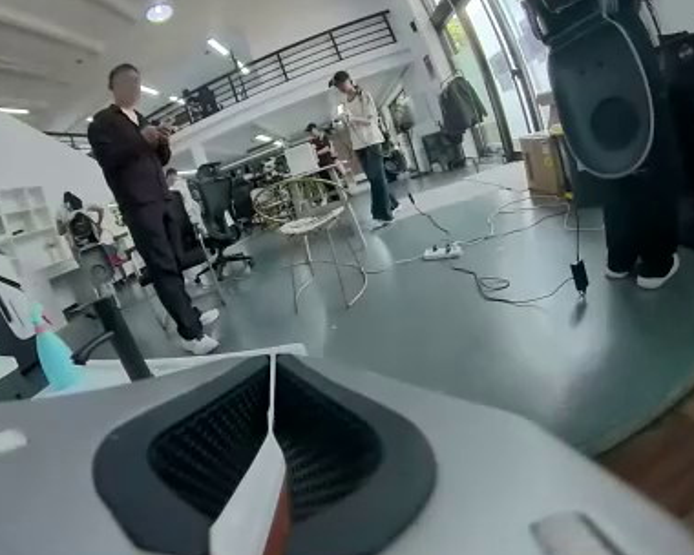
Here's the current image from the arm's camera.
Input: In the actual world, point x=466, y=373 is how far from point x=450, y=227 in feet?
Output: Around 4.9 feet.
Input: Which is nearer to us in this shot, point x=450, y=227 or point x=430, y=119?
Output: Point x=450, y=227.
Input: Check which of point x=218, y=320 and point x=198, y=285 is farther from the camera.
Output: Point x=198, y=285.
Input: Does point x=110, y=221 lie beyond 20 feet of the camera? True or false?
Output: False.
